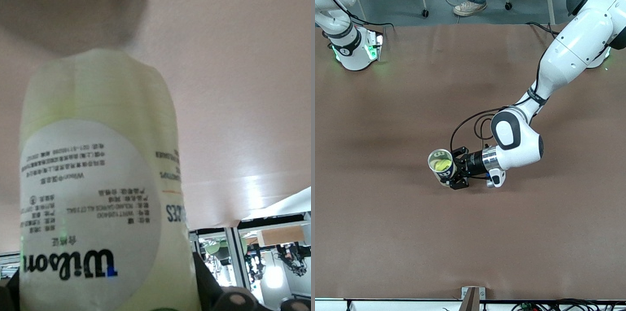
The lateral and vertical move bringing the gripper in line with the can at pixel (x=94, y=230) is 0.4 centimetres left and 4.1 centimetres up.
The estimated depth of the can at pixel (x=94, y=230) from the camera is 10.7 centimetres.
